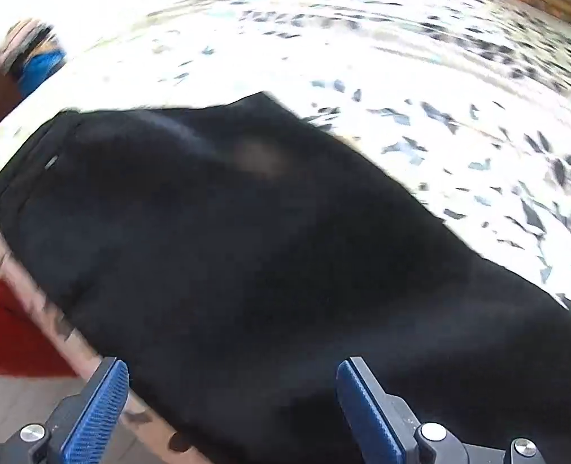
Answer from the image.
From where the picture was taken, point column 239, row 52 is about 42.9 cm away.
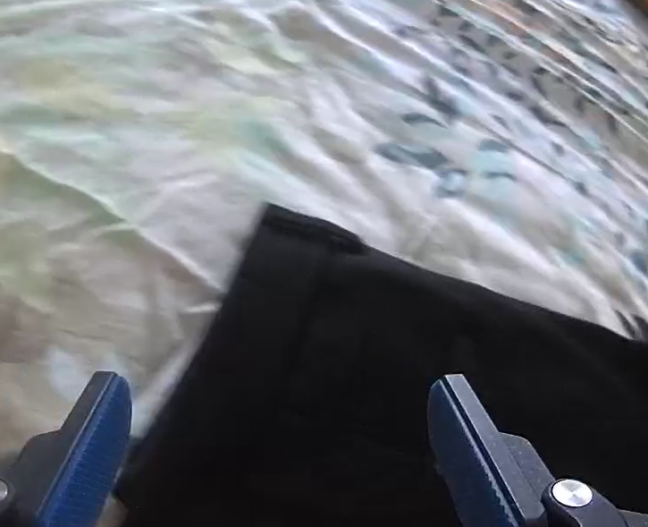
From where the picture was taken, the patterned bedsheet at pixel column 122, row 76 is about 31.4 cm away.
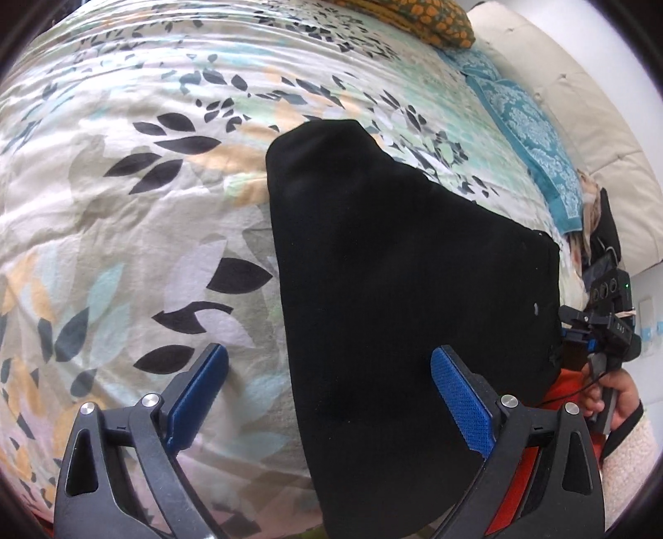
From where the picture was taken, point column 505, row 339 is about 15.4 cm away.
